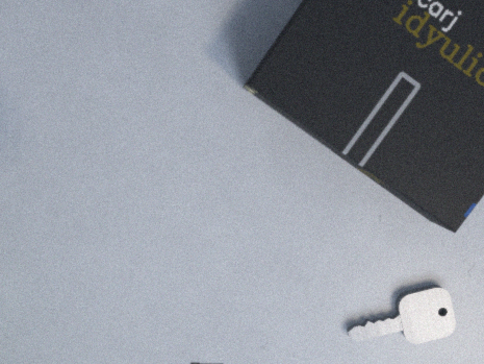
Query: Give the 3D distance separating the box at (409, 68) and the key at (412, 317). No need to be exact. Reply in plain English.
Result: Estimated: 10 centimetres.
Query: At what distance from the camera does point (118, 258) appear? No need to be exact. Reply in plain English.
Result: The camera is 20 centimetres from point (118, 258).
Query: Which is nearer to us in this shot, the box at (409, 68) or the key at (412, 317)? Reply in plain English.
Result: Pretty sure it's the box.
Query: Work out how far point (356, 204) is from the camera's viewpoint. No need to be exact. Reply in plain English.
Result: About 20 centimetres from the camera.
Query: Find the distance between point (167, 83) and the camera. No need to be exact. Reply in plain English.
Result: It's about 19 centimetres away.
